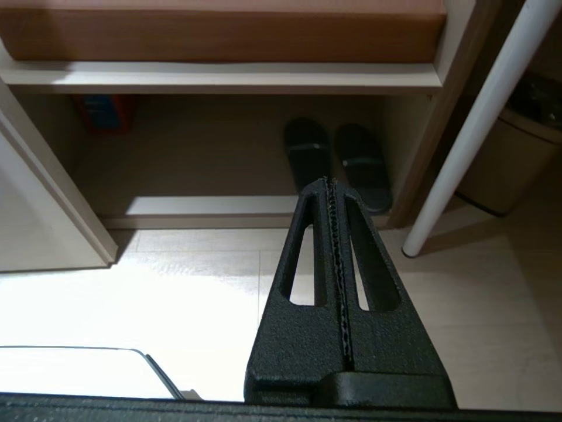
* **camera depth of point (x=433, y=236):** 88cm
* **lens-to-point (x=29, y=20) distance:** 55cm
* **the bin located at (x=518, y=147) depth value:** 76cm
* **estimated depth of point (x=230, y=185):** 91cm
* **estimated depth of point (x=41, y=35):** 57cm
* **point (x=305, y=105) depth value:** 104cm
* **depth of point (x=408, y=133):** 73cm
